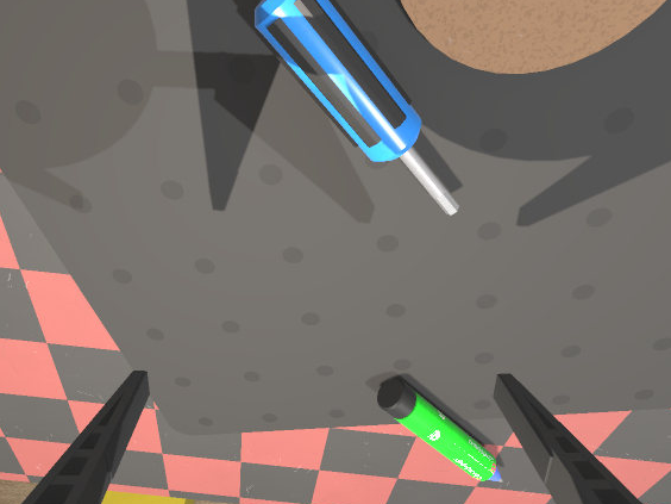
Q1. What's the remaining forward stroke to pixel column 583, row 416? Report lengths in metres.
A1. Something like 0.101 m.

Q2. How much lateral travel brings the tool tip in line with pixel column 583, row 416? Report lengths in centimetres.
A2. Close to 15.5 cm to the right.

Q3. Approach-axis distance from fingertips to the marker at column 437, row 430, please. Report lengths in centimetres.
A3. Roughly 8.8 cm ahead of the tips.

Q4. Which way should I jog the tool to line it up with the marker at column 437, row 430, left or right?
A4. Right, judging by the image.

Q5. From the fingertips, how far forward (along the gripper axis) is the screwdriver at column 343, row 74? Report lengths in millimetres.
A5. About 28 mm.

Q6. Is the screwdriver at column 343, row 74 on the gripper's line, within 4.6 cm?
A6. No.

